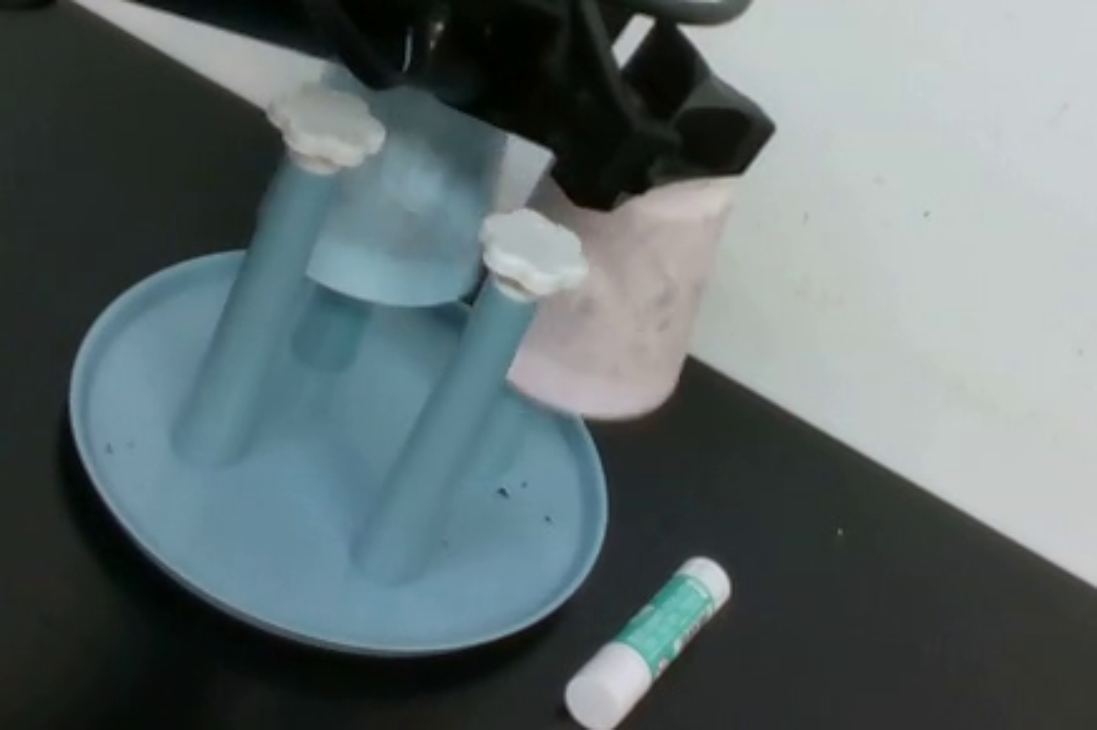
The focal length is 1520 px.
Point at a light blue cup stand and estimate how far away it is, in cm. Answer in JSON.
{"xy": [325, 459], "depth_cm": 48.9}
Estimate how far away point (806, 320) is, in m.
0.608
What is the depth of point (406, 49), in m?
0.353
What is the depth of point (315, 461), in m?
0.487
